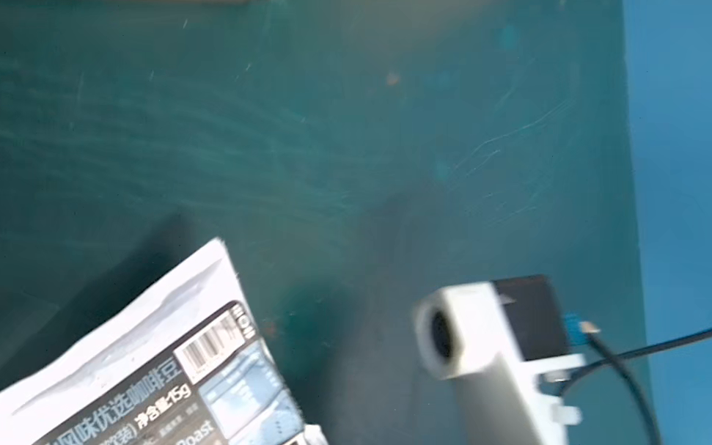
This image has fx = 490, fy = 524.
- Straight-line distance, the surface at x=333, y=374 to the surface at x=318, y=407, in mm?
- About 14mm.
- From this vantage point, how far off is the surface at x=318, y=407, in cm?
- Close to 19.9cm.
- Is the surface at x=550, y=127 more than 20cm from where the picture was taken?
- yes
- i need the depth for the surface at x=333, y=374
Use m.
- Roughly 0.206m.
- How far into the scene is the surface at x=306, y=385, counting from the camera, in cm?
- It's roughly 19.5cm from the lens.
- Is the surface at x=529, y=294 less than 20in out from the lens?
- yes
